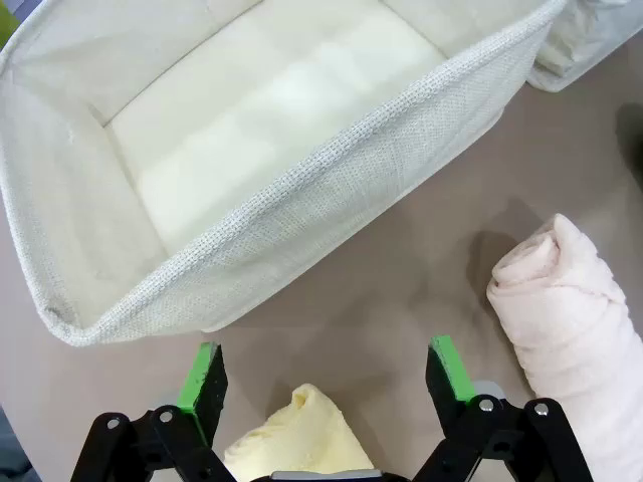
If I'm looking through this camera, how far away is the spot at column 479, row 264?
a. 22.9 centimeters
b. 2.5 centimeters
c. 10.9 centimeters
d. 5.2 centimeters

a

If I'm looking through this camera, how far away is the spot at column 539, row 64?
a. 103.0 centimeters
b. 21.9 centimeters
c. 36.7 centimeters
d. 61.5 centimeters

b

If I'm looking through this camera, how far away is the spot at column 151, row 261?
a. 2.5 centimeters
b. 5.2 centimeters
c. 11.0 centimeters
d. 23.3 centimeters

d

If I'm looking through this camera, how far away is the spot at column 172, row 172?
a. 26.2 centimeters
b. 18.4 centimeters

a

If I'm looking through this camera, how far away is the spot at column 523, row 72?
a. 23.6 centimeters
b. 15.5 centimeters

b

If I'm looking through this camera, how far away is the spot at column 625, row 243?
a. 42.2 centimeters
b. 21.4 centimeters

b

